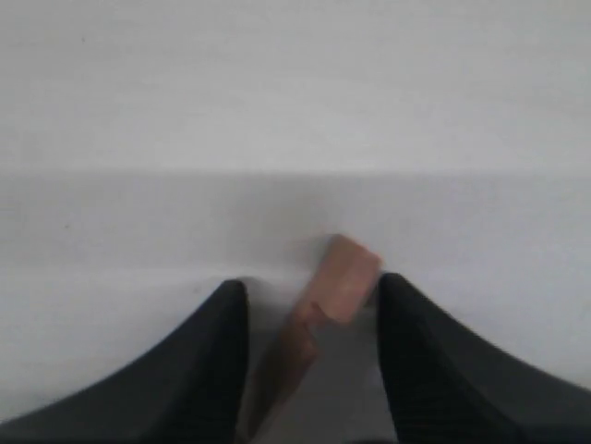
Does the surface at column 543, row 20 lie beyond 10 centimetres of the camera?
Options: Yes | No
Yes
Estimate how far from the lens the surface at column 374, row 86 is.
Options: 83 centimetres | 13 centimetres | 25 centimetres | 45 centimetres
13 centimetres
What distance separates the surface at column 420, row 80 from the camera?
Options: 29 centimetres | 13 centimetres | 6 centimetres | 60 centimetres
13 centimetres
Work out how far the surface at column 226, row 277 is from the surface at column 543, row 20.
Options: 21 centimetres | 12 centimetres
12 centimetres
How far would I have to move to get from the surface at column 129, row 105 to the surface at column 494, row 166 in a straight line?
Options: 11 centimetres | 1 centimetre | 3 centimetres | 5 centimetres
11 centimetres
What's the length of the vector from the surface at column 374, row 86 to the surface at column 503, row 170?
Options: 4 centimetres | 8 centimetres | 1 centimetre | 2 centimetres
4 centimetres
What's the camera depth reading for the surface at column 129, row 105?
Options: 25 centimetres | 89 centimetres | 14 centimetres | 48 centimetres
14 centimetres
